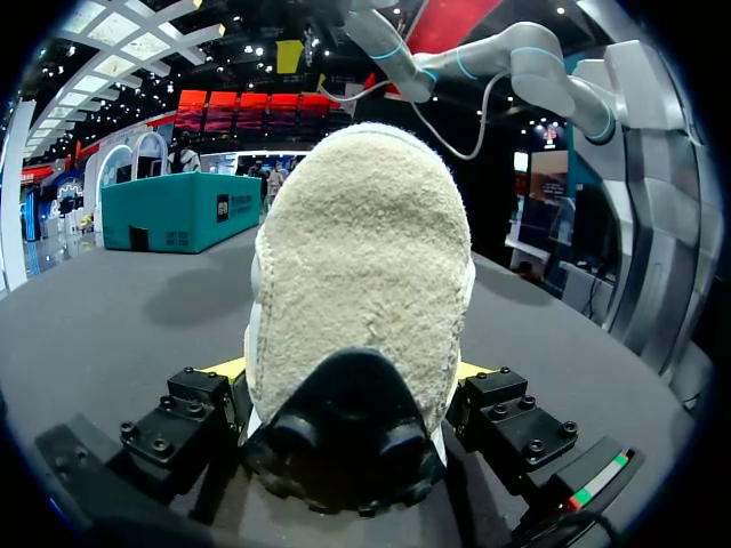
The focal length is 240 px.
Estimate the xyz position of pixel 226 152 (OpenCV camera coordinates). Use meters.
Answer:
(-2.815, -2.600, 4.221)

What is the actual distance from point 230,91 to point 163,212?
5778 mm

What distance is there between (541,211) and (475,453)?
3952 millimetres

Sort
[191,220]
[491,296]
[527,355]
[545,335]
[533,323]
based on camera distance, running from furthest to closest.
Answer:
[191,220]
[491,296]
[533,323]
[545,335]
[527,355]

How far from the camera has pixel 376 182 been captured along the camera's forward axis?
47mm

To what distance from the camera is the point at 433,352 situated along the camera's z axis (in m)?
0.049

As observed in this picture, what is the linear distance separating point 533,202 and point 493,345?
4105 mm

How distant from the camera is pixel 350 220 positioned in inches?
1.92

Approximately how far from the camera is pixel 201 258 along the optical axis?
33.4 cm

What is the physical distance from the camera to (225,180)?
41.8 centimetres

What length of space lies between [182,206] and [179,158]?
2.750m

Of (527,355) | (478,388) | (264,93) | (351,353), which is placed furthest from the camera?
(264,93)

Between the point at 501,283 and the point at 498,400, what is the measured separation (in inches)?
13.76

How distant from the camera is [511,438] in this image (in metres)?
0.044

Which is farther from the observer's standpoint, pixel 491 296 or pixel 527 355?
pixel 491 296

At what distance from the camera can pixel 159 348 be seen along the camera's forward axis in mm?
129

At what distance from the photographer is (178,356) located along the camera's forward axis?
0.421 feet

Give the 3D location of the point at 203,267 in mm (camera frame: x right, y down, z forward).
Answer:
(-220, -6, 298)

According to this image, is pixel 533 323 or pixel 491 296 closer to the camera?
pixel 533 323

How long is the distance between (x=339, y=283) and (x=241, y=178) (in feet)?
1.860

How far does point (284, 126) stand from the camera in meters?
4.241

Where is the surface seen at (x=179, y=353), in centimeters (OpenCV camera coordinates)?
(-12.7, 5.8, 13.2)

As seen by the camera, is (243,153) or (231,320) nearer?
(231,320)
